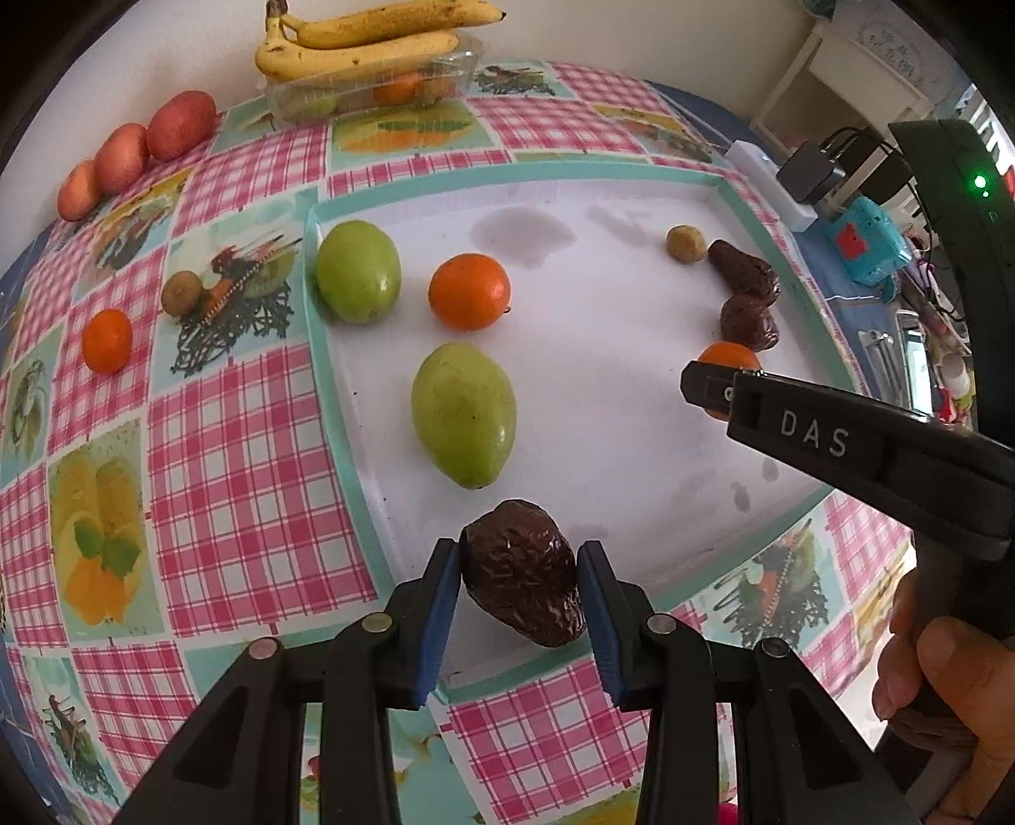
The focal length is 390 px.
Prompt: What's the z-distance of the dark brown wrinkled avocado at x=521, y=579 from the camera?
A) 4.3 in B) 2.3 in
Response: A

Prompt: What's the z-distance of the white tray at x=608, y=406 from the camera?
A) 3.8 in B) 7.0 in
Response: B

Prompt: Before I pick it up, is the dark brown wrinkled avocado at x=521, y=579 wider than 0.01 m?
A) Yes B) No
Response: A

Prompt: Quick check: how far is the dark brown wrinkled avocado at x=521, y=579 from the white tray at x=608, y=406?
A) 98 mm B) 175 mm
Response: A

